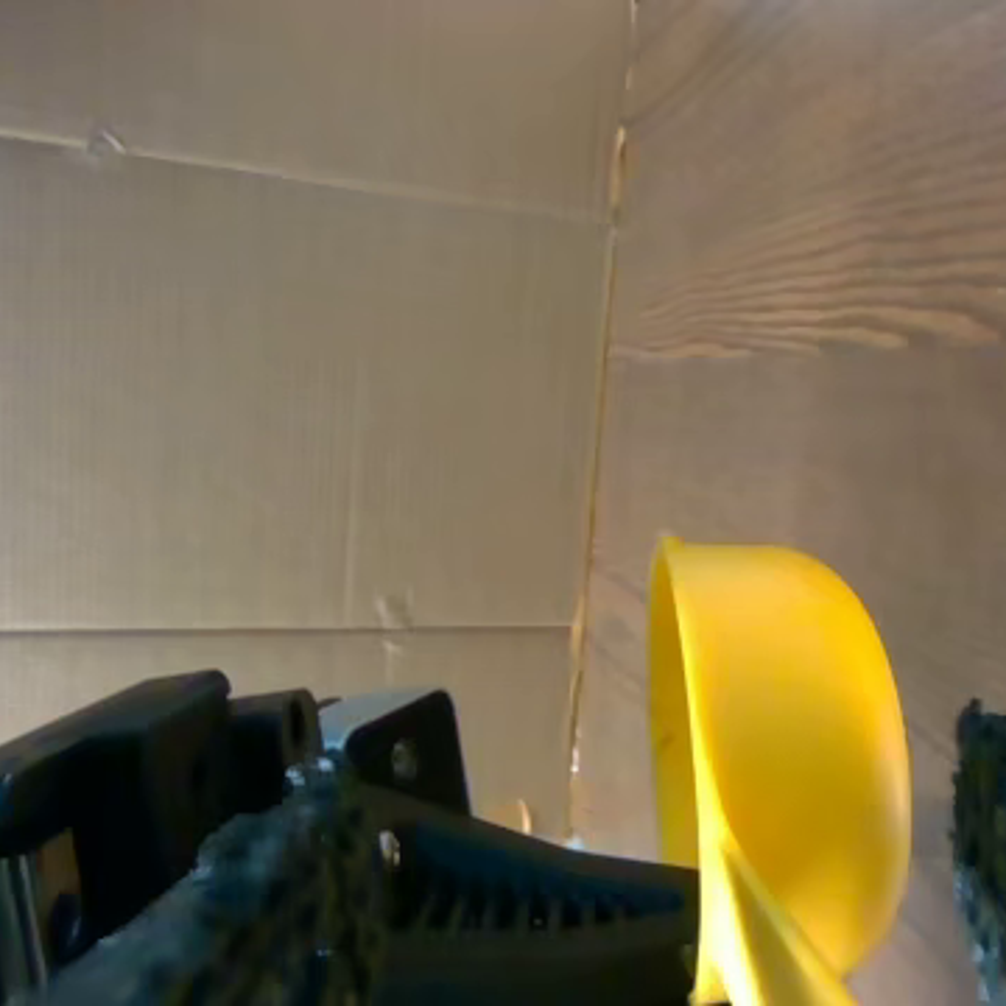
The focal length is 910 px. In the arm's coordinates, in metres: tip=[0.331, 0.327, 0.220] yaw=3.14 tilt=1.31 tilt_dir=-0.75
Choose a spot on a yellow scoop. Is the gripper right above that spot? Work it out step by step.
Yellow scoop: pixel (781, 736)
Going straight down, the gripper lands at: (732, 828)
Offset right in the picture: about -0.008 m, ignoring height (the point only appears right of the landing spot because of the viewpoint)
Offset up in the picture: about 0.011 m
Picture right, in the arm's axes = (cos(yaw), sin(yaw)) = (cos(3.14), sin(3.14)) = (-1.000, 0.002)
Picture up, in the arm's axes = (-sin(yaw), cos(yaw)) = (-0.002, -1.000)
Move = offset right * picture right + offset up * picture up = -0.008 * (-1.000, 0.002) + 0.011 * (-0.002, -1.000) = (0.008, -0.011) m
Goal = tip + move = (0.331, 0.327) + (0.008, -0.011) = (0.339, 0.316) m
Length of the move = sqrt(0.008^2 + (-0.011)^2) = 0.014 m
Lined up (within 0.02 m)? 0.014 < 0.02, so yes
